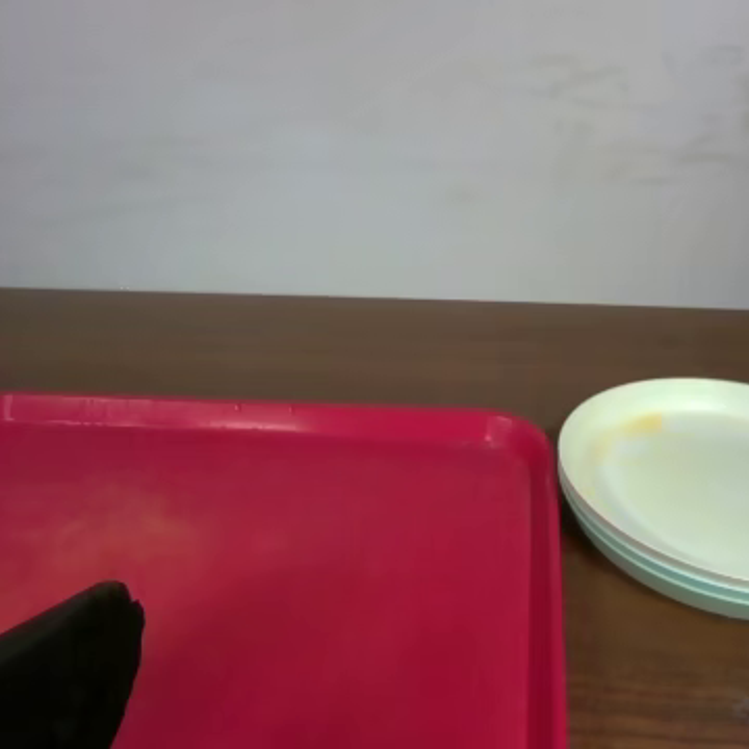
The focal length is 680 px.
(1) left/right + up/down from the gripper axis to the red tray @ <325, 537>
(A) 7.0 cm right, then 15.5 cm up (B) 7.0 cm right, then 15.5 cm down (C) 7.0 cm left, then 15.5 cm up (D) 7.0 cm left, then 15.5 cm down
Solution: (D) 7.0 cm left, then 15.5 cm down
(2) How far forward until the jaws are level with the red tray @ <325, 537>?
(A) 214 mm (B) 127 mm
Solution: (A) 214 mm
